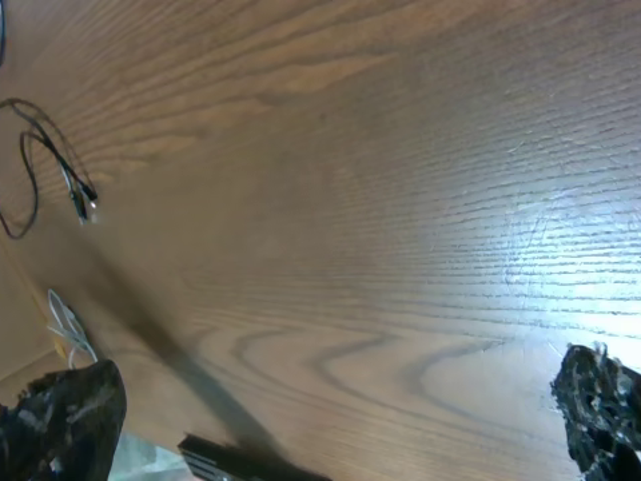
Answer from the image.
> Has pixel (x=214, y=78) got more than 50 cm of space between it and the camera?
No.
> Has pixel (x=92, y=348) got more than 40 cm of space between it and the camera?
Yes.
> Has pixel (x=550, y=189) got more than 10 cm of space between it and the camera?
Yes.
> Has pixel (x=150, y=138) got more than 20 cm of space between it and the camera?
Yes.
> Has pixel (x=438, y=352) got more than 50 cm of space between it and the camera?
No.
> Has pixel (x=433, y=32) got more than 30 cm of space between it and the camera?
No.
